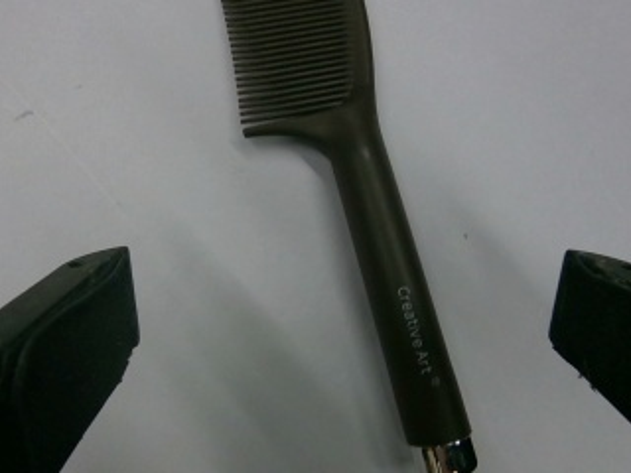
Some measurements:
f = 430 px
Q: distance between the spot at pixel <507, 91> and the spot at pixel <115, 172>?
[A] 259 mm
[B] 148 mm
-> [B]
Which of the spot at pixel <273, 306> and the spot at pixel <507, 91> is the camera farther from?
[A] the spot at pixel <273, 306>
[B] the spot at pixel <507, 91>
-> [B]
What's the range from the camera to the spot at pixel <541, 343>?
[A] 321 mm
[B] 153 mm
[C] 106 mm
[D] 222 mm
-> [B]
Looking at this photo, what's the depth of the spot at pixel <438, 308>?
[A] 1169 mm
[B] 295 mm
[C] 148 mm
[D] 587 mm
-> [C]
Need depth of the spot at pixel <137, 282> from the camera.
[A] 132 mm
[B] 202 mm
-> [A]
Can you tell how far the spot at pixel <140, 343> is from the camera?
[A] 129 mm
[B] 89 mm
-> [A]
